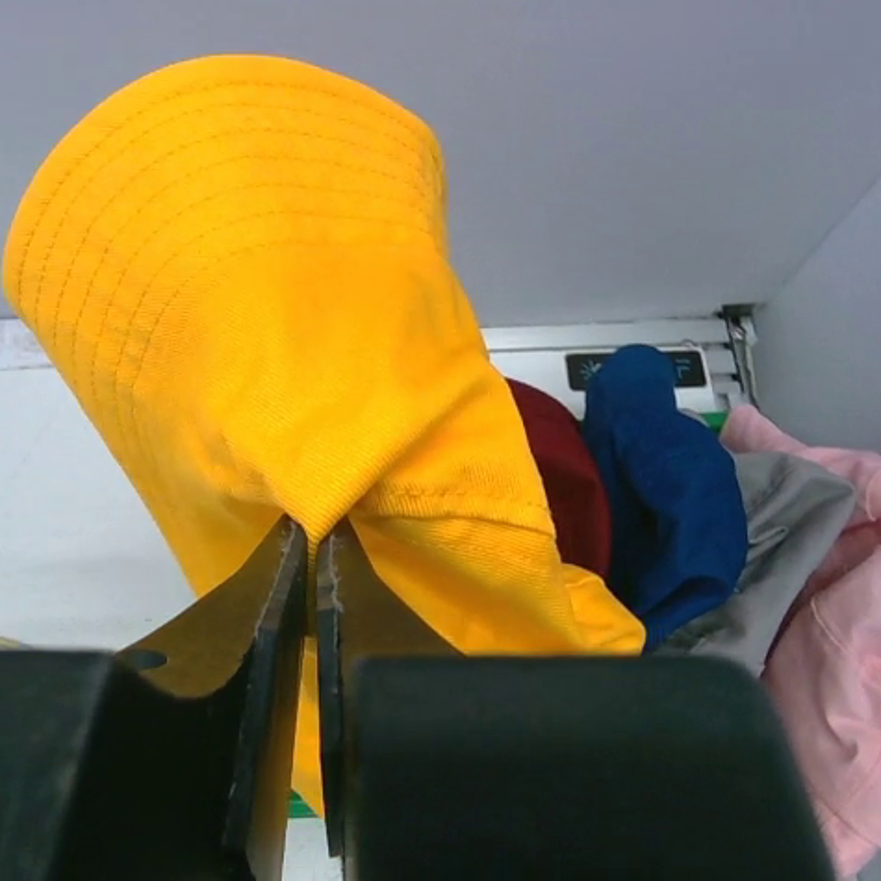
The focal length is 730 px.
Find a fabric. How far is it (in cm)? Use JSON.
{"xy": [668, 477], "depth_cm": 37.9}
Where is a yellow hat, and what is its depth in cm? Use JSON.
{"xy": [227, 269], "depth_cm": 15.0}
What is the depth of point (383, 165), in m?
0.167
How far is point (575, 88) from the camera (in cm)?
41.4
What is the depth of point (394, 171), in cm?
16.8
